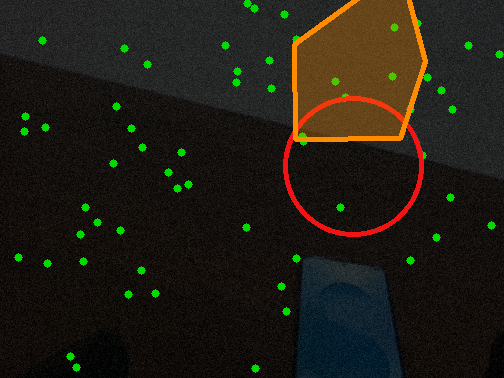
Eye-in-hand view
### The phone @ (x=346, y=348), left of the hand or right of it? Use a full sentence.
Measured against the claw, the phone @ (x=346, y=348) lies right.

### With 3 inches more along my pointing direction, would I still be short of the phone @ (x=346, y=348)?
yes

